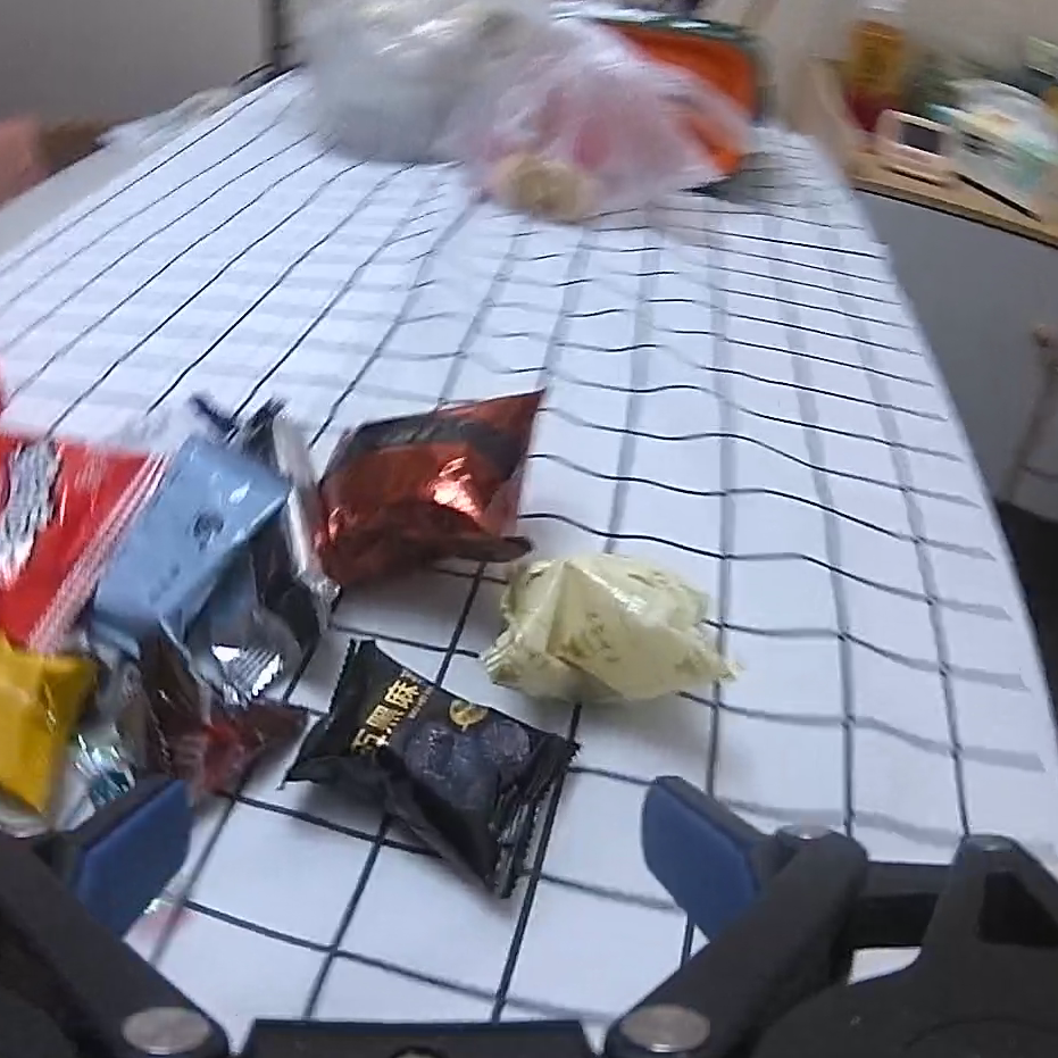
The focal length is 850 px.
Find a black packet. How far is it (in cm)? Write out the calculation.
Pixel: (438, 759)
Endpoints: (403, 826), (467, 700)
Size in pixels = √((467 − 403)² + (826 − 700)²) = 141 px
Real size ≈ 3.9 cm
Distance = focal length × real size ÷ size in pixels = 850 × 3.9 ÷ 141 = 23.5 cm
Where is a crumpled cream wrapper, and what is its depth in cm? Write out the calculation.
Pixel: (604, 639)
Endpoints: (607, 554), (607, 702)
Size in pixels = 702 − 554 = 148 px
Real size ≈ 4.4 cm
Distance = focal length × real size ÷ size in pixels = 850 × 4.4 ÷ 148 = 25.3 cm
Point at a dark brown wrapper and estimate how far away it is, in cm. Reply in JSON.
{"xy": [209, 738], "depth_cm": 23.8}
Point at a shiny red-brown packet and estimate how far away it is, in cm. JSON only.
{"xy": [425, 488], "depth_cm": 27.6}
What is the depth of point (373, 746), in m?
0.227
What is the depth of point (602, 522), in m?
0.338
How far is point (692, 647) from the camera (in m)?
0.232
